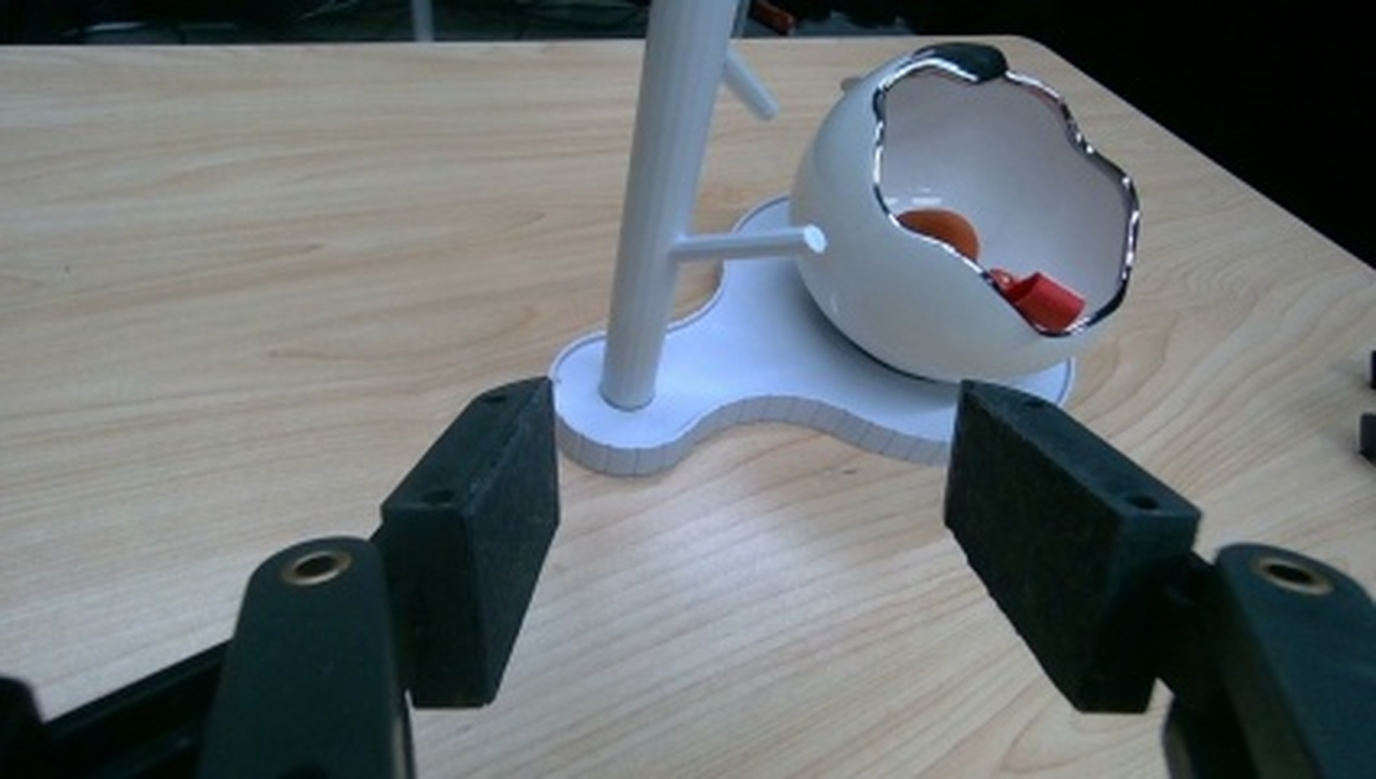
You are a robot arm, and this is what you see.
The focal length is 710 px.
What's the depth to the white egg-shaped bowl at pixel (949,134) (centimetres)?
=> Approx. 30.6 centimetres.
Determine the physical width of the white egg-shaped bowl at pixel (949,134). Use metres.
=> Approx. 0.124 metres.
